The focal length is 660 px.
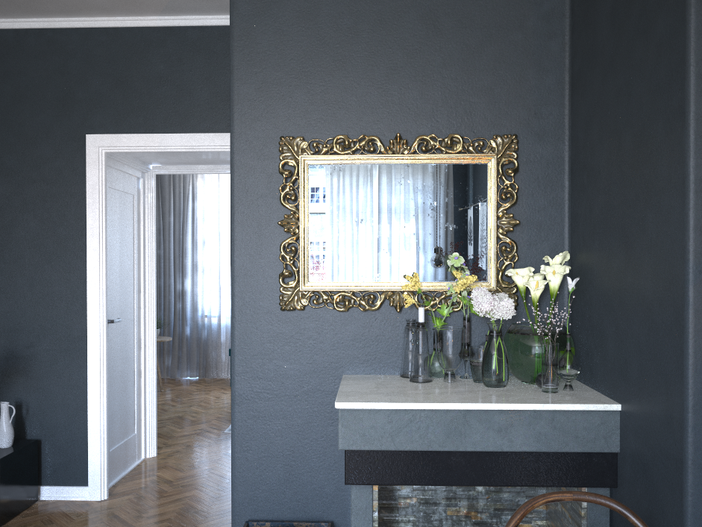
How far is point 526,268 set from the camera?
9.14 feet

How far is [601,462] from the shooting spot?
2.32 m

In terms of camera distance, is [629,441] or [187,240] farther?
[187,240]

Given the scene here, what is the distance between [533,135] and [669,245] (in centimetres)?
112

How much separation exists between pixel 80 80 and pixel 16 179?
29.1 inches

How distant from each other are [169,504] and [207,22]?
297 centimetres

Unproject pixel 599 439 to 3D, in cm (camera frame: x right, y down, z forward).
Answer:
(87, 61, 230)

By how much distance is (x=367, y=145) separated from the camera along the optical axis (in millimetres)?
2911

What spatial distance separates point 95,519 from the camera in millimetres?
3769

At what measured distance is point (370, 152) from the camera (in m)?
2.92

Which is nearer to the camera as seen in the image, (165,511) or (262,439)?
(262,439)

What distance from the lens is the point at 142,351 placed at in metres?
4.98

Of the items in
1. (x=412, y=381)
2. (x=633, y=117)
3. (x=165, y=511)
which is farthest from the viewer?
(x=165, y=511)

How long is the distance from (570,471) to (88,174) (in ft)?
10.7

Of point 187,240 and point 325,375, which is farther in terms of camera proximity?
point 187,240

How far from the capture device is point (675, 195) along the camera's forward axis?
189 centimetres

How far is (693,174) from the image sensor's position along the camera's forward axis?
181 centimetres

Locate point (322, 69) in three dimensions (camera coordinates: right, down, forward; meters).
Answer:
(-0.13, -0.86, 2.95)

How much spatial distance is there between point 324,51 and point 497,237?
1.12 m

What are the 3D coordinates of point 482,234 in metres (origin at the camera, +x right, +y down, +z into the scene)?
(0.57, -0.13, 2.90)

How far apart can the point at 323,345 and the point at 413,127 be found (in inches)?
41.3

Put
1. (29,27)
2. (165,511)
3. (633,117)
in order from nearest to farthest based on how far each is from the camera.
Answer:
(633,117), (165,511), (29,27)

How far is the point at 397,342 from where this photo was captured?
293cm
